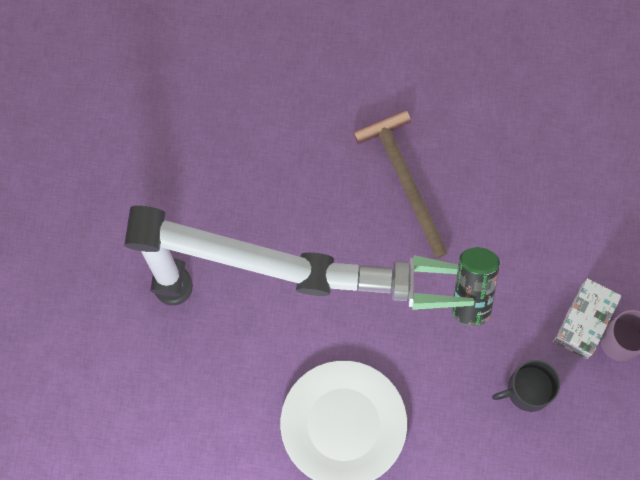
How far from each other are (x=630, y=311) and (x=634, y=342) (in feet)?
0.389

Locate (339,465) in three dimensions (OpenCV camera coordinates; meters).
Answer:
(0.036, 0.412, 2.688)

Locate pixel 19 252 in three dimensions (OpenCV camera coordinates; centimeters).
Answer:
(-56.9, 2.4, 278.7)

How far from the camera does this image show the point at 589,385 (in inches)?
107.22

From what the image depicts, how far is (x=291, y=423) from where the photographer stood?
8.848 ft

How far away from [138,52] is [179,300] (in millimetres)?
508

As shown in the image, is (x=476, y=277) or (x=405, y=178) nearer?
(x=476, y=277)

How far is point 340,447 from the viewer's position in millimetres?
2698

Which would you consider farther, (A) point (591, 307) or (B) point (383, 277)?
(A) point (591, 307)

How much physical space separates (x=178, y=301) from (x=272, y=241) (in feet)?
0.699

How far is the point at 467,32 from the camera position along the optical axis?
9.438 ft

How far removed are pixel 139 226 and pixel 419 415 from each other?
0.727m

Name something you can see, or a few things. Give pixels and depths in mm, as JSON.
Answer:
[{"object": "hammer", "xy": [403, 173], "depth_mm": 2789}, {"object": "box", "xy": [587, 319], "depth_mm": 2675}]

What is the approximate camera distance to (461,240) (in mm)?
2785

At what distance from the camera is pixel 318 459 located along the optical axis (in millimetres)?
2689

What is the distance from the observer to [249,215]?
110.20 inches

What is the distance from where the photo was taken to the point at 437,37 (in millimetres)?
2875
